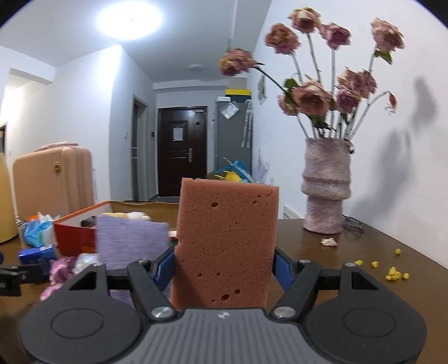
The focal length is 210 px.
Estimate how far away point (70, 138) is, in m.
2.33
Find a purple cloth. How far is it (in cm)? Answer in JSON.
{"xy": [123, 242], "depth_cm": 20.3}
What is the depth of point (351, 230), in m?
0.50
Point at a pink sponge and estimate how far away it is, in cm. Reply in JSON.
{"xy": [226, 221], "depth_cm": 12.7}
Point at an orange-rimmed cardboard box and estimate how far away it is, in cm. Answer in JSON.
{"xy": [75, 239], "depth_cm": 31.1}
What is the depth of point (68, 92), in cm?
217.0
